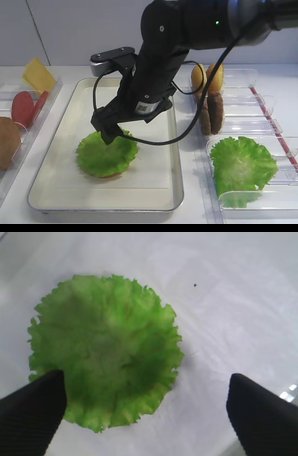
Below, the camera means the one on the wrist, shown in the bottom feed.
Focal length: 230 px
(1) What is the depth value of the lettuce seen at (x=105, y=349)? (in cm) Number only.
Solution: 16.9
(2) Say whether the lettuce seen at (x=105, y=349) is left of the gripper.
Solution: yes
